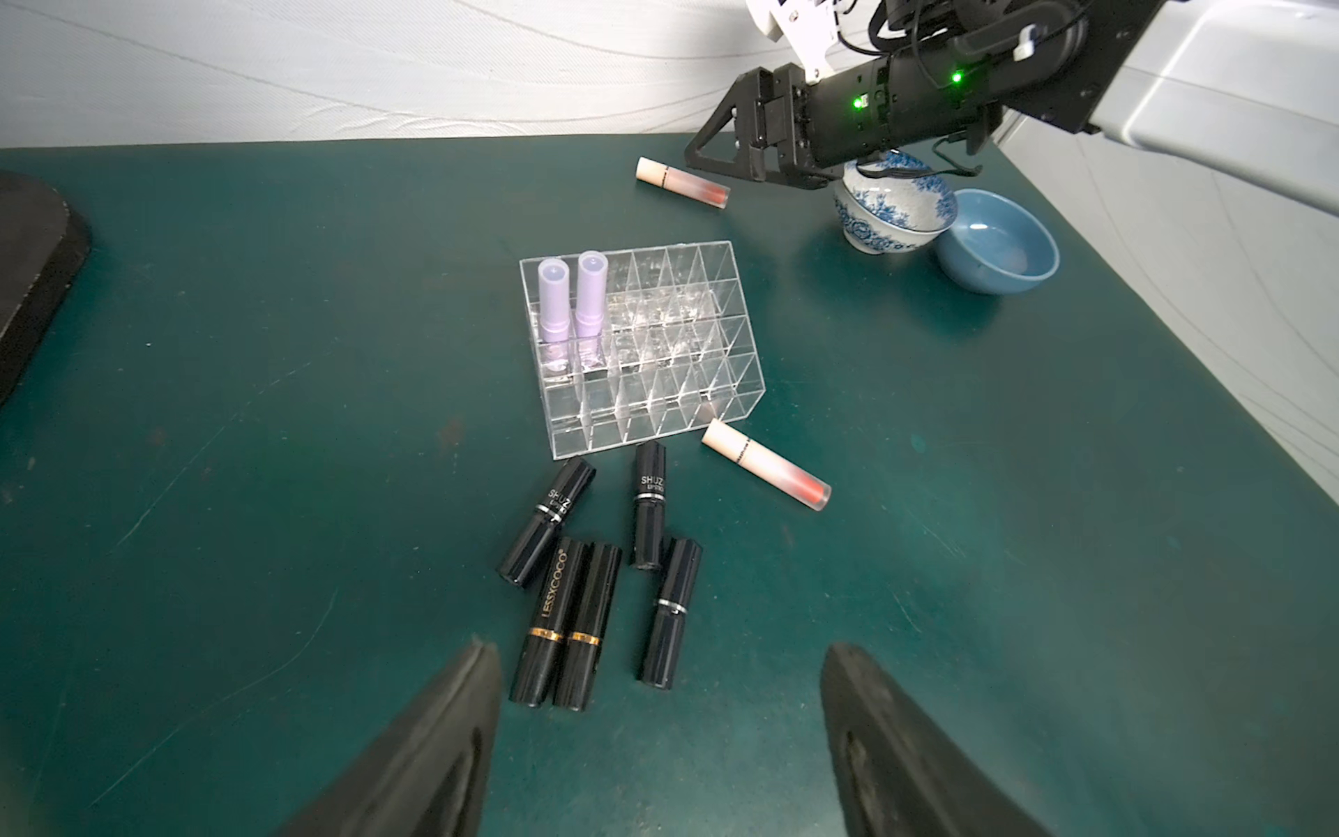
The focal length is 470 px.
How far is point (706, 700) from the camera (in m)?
0.257
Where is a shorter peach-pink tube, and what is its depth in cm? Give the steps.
Position in the image: (722, 437)
Endpoints: (707, 429), (827, 501)
Span in the image = √((827 - 707)² + (501 - 429)²) = 140 px
Real span ≈ 9.2 cm
Distance from the camera = focal length × real span / span in the image = 470 × 9.2 / 140 = 30.9 cm
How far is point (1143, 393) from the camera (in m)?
0.442
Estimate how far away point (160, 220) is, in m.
0.340
